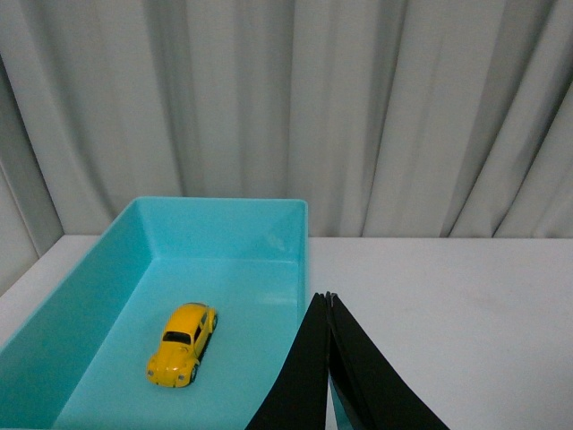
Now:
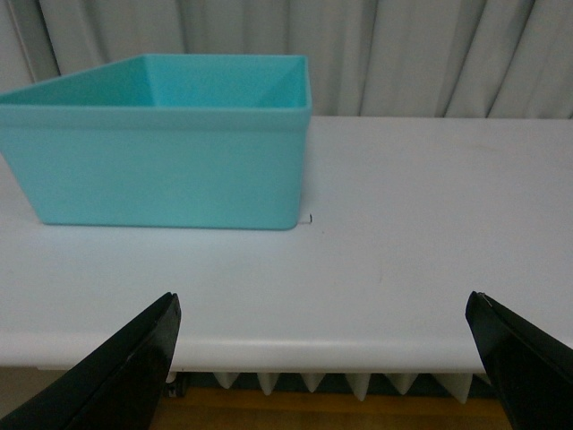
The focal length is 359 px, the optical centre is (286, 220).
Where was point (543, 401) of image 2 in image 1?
on the gripper
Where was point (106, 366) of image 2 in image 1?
on the gripper
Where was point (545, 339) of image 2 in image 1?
on the gripper
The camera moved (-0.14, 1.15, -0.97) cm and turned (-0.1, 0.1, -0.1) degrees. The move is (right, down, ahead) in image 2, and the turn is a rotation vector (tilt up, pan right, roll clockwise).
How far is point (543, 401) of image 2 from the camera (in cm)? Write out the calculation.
In image 1: it moves with the camera, so can't triangulate
Depth ≈ 7.4 cm
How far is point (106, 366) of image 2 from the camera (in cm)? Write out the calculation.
In image 1: it moves with the camera, so can't triangulate
Depth ≈ 7.0 cm
